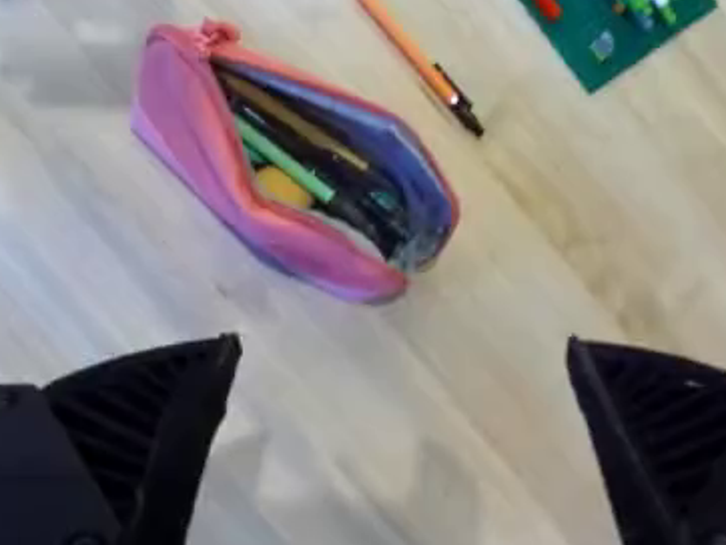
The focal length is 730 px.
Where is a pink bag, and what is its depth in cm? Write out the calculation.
Position in the image: (183, 119)
Endpoints: (138, 83), (439, 248)
Size in the image = √((439 − 138)² + (248 − 83)²) = 343 px
Actual size ≈ 21.7 cm
Depth = focal length × actual size / size in the image = 730 × 21.7 / 343 = 46.2 cm
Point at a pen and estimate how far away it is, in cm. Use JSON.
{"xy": [430, 69], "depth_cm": 54.7}
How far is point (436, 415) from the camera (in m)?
0.51
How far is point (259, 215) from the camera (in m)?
0.43
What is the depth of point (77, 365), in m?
0.46
